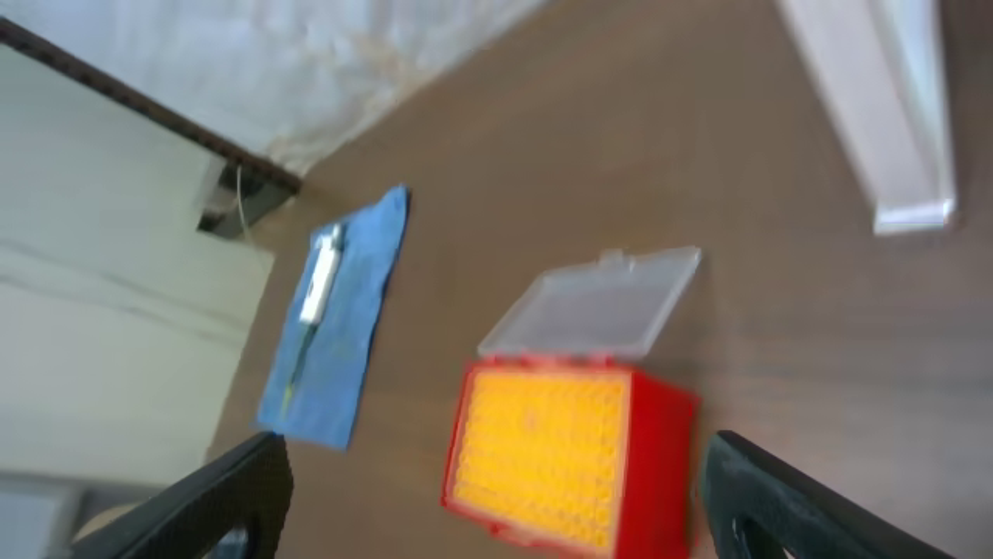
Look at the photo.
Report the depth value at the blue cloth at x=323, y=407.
Approximately 586 mm.
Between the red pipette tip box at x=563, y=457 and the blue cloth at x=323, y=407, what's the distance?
Approximately 417 mm.
